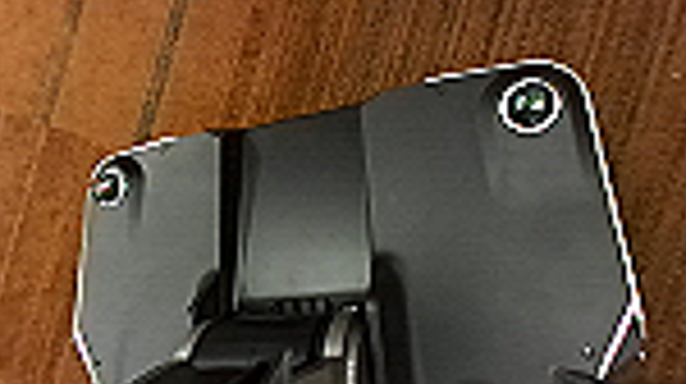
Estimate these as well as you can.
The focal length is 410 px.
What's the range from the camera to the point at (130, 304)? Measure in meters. 0.533
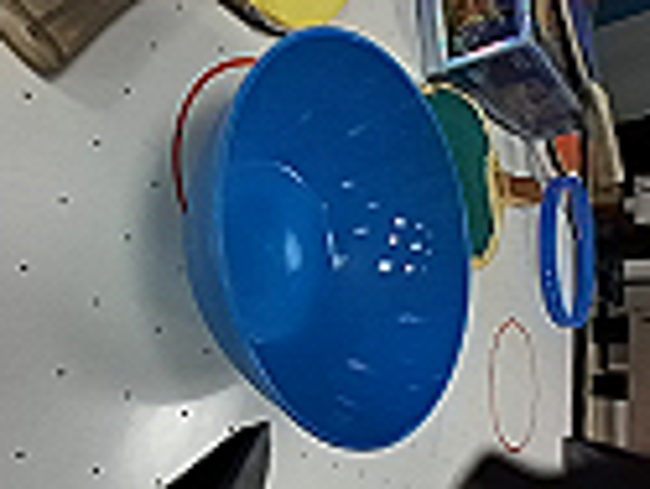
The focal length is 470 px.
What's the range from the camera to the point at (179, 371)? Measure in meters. 0.196
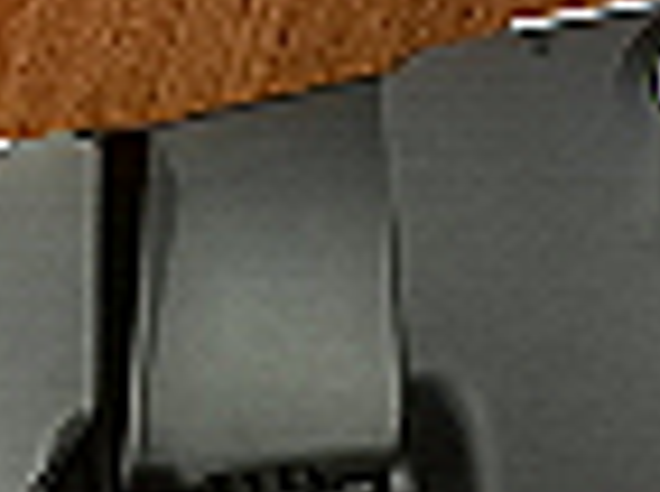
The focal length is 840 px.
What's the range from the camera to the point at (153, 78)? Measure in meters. 0.835
